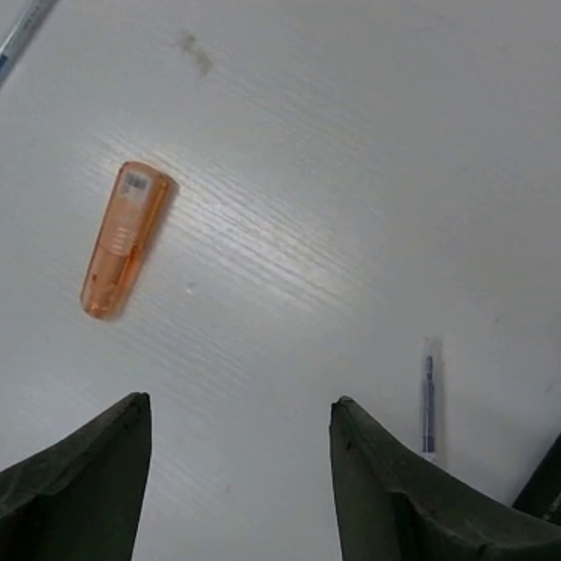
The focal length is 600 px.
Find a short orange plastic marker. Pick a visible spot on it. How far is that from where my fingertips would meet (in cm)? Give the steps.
Where the fingertips would meet: at (238, 408), depth ≈ 14.9 cm
Short orange plastic marker: at (144, 190), depth ≈ 31.0 cm
Ahead = object depth − fingertip depth = 31.0 − 14.9 = 16.1 cm
Right of the fingertips ≈ -5.4 cm
Down from the fingertips ≈ -9.1 cm
Straight-line distance = √(ahead² + right² + down²) = √(16.1² + (-5.4)² + (-9.1)²) = 19.3 cm
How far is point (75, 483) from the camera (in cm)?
9.1
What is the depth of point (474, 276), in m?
0.283
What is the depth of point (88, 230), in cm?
33.2
